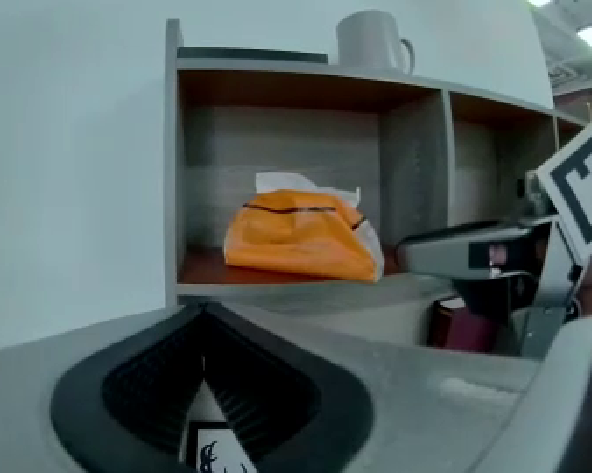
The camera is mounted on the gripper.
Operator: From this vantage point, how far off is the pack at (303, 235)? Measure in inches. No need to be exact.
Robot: 11 in.
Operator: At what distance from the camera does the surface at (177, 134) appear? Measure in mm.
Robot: 218 mm.
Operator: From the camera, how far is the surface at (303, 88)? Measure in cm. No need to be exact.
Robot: 28 cm.
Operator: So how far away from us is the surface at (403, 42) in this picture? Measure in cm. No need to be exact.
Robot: 32 cm.
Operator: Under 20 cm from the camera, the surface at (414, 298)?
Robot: Nope.
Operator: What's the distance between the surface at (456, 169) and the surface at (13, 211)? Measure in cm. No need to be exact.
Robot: 63 cm.
